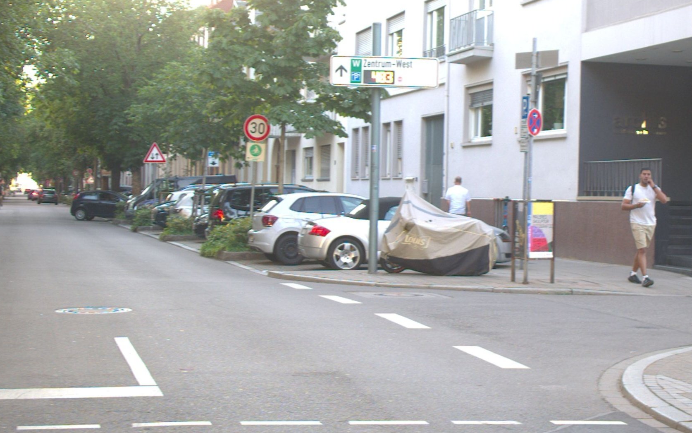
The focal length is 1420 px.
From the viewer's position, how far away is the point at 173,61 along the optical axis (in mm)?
64576

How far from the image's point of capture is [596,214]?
2813 centimetres

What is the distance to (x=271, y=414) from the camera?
937cm

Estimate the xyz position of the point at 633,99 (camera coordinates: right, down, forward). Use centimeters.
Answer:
(582, -235, 2869)

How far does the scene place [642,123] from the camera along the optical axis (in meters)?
28.7

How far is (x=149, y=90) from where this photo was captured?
206ft

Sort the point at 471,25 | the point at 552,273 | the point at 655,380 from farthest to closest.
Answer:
the point at 471,25 → the point at 552,273 → the point at 655,380

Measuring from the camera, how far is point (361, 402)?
9.98 m

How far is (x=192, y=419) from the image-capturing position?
9.13 metres

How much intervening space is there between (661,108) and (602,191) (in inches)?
84.7

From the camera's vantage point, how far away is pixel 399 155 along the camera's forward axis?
4429 cm

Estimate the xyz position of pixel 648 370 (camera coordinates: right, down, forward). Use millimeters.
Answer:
(2519, 1271, 11779)

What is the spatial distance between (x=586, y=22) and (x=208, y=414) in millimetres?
21105

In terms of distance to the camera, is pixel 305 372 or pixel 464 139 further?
pixel 464 139

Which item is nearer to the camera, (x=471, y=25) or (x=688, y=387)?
(x=688, y=387)

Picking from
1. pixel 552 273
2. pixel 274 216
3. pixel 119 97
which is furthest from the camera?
pixel 119 97

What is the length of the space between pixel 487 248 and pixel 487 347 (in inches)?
392

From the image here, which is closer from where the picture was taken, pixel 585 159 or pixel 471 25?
pixel 585 159

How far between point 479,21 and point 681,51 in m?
9.26

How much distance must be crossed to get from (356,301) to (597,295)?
4.54 metres

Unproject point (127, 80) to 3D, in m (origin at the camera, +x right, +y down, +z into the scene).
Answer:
(-10.18, -6.31, 66.18)

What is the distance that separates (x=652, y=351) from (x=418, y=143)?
2858cm

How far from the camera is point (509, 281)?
22.3 m
